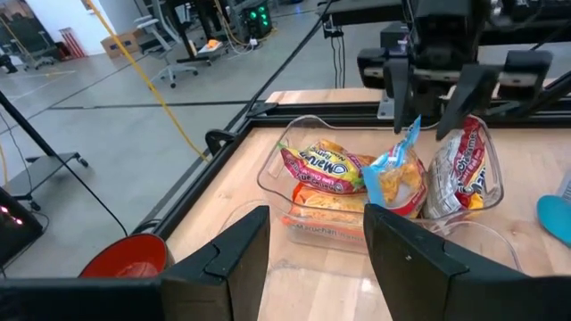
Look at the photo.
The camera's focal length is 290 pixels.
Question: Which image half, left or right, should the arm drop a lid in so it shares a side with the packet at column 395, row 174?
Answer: right

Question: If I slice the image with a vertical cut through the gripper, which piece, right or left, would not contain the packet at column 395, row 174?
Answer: left

